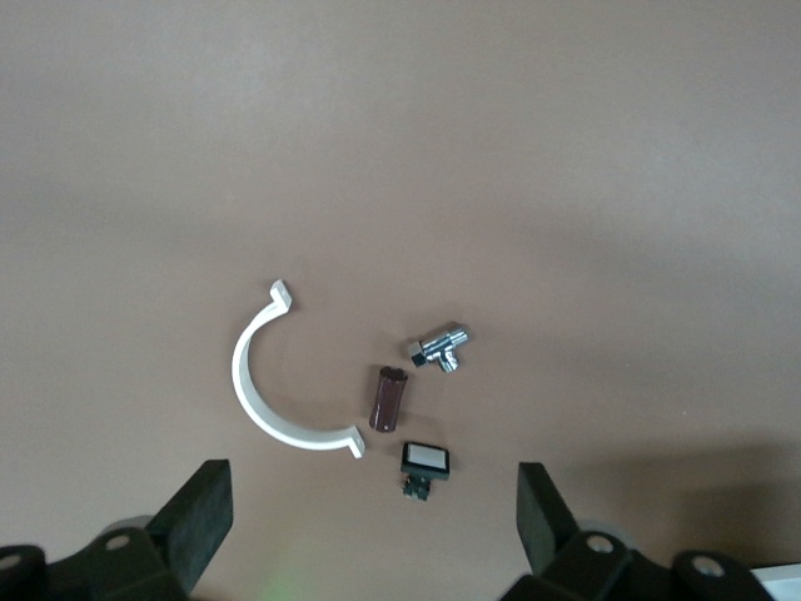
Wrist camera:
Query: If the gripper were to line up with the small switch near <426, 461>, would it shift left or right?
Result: right
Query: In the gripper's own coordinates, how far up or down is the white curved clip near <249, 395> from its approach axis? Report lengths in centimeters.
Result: down 5.9 centimeters
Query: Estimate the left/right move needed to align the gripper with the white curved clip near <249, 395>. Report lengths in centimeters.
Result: left 15.0 centimeters
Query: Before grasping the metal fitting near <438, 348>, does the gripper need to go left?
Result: no
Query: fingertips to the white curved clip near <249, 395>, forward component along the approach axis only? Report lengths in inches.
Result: 13.0 inches
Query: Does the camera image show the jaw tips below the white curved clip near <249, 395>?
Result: yes
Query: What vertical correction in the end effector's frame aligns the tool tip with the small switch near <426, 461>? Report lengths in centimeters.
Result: down 12.9 centimeters
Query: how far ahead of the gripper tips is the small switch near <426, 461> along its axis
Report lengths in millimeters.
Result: 330 millimeters
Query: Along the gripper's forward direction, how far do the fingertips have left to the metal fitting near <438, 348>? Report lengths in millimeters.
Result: 308 millimeters
